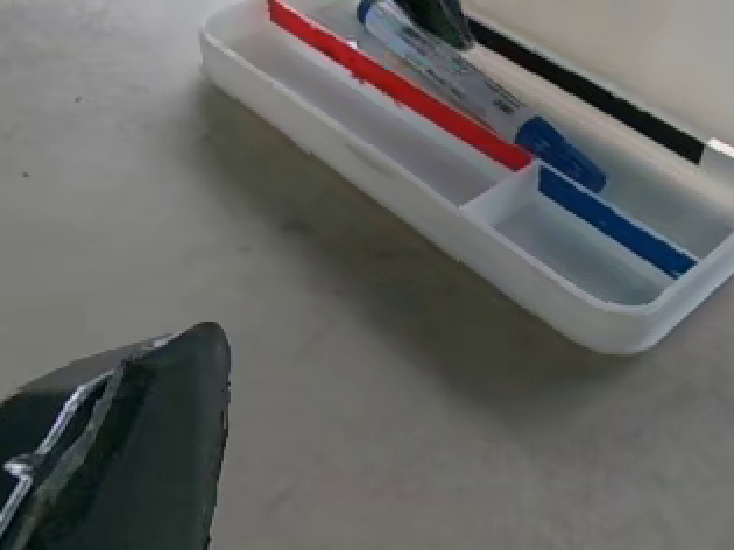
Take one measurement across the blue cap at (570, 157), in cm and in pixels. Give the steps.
True size ≈ 3.2 cm
Edge pixels: (522, 126), (605, 179)
Apparent size = sqrt((605 - 522)^2 + (179 - 126)^2) = 98 px
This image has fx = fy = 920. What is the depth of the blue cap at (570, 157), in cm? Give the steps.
Distance from the camera = focal length * true size / apparent size = 920 * 3.2 / 98 = 30.0 cm
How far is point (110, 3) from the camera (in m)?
0.358
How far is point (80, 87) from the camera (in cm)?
31.7
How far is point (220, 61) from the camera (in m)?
0.311
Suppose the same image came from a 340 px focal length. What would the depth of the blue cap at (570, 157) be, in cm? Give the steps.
Distance from the camera = focal length * true size / apparent size = 340 * 3.2 / 98 = 11.1 cm
